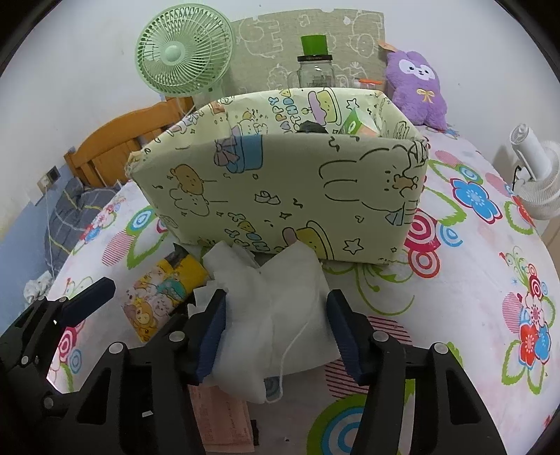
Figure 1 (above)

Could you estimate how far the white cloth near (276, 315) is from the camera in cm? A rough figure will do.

10 cm

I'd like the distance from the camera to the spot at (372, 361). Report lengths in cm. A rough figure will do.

6 cm

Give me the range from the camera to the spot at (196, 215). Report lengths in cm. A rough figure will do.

15 cm

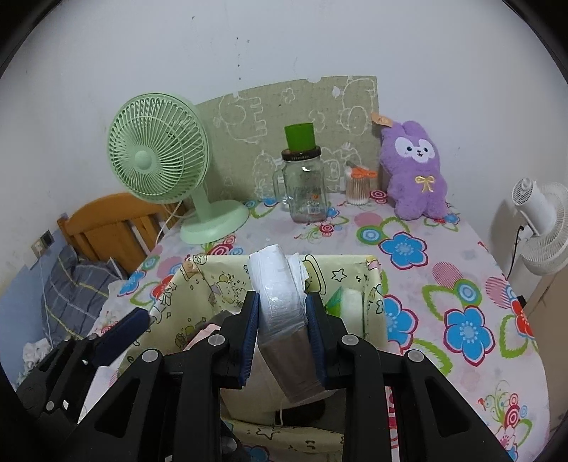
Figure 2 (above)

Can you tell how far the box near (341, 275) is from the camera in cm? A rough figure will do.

19 cm

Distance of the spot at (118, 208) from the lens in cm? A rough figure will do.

61 cm

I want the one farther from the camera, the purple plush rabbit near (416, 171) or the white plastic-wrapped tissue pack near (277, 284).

the purple plush rabbit

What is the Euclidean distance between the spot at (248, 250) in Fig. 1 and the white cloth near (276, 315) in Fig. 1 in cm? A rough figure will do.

7 cm

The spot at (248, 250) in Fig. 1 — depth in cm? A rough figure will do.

17 cm

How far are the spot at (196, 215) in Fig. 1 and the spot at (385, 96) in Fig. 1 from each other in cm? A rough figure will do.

19 cm

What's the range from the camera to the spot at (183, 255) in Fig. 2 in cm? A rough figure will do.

42 cm

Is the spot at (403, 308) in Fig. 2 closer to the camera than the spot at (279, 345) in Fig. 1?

no

